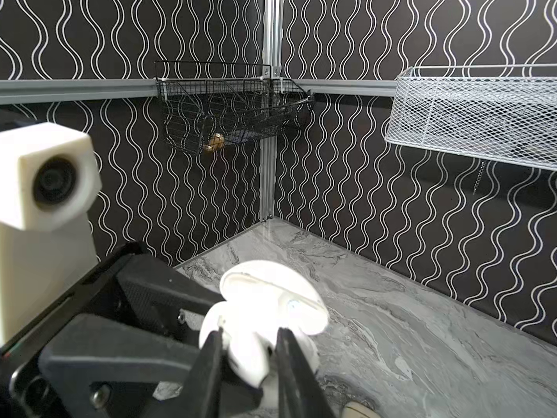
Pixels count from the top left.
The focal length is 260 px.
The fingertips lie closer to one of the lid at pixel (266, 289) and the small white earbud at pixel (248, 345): the small white earbud.
